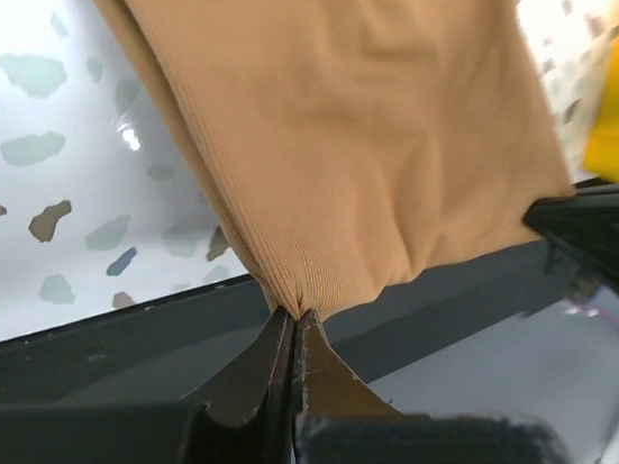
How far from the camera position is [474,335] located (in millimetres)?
365

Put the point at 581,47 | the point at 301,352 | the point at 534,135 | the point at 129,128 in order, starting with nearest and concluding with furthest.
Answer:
the point at 301,352
the point at 129,128
the point at 534,135
the point at 581,47

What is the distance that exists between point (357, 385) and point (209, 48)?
5.52 inches

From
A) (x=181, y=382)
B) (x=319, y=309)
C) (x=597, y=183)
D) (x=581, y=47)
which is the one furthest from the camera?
(x=597, y=183)

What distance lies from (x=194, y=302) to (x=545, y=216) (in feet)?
0.571

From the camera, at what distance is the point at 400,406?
34.6 centimetres

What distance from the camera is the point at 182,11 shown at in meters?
0.163

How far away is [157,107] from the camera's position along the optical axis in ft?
0.538

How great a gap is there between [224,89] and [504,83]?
0.138 metres

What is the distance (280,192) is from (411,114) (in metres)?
0.085

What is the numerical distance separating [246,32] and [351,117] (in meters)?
0.059

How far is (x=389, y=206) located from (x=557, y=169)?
8.1 cm

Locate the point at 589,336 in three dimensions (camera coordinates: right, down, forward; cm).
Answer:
(33.2, 12.4, 50.2)

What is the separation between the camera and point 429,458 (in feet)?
0.100

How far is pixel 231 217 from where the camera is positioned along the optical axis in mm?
158

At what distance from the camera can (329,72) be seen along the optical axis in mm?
197

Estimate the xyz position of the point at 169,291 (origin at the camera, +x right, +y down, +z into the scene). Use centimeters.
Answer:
(-6.8, 2.9, 21.3)

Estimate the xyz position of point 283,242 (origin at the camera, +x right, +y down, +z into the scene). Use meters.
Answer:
(-0.009, 0.004, 0.161)

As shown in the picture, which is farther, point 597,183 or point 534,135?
point 597,183

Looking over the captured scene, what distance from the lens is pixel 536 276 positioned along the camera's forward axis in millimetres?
385

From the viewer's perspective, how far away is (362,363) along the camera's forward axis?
300 mm

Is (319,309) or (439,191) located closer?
(319,309)
